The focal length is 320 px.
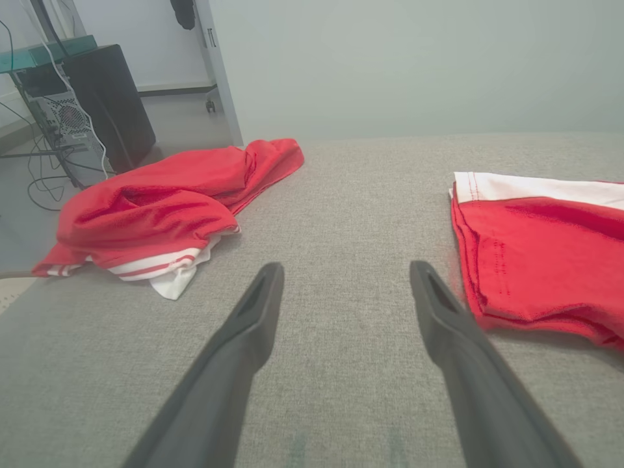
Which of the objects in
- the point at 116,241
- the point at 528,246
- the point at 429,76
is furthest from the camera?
the point at 429,76

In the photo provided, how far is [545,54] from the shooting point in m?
0.58

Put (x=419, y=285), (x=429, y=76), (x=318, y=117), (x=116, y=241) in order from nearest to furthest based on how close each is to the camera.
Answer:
(x=419, y=285), (x=116, y=241), (x=429, y=76), (x=318, y=117)

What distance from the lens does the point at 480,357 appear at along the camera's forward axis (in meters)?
0.06

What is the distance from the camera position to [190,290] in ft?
0.82

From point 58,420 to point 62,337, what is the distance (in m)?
0.06

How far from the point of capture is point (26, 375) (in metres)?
0.23

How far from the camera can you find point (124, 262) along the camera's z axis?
0.26 meters

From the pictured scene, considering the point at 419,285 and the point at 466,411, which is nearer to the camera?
the point at 466,411

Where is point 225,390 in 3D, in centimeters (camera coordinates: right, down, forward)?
(-1.7, 3.1, 6.8)

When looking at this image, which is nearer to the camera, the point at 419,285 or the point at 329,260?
the point at 419,285

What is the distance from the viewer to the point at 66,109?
45.92 inches

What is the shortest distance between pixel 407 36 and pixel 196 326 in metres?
0.66

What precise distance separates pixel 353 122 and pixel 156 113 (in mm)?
2009

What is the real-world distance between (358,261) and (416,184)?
0.12 meters

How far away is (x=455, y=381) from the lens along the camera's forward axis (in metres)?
0.07

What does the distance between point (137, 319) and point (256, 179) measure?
0.524 ft

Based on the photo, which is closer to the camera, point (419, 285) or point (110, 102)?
point (419, 285)

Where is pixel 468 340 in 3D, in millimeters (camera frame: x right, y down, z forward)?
(34, 23, 68)

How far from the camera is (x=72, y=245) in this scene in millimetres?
258

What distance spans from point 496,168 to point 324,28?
49.7 cm

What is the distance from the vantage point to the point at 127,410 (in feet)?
0.64

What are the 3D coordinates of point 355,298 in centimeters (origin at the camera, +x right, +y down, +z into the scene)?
(2.9, 4.4, 21.6)
